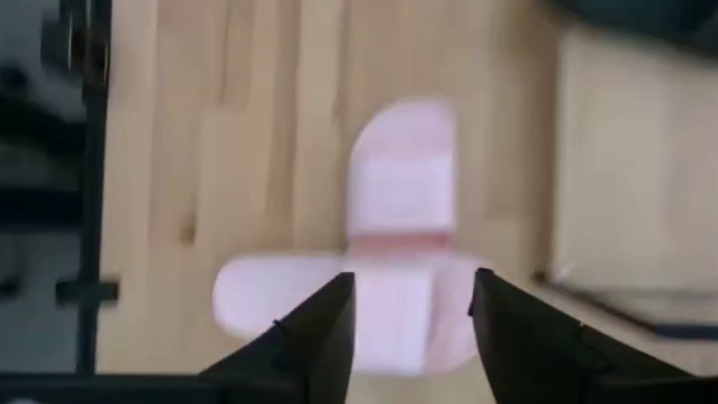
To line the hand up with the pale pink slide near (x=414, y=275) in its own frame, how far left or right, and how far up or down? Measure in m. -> 0.022 m right, 0.099 m down
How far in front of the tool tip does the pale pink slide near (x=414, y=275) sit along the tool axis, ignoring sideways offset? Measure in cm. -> about 19.1 cm
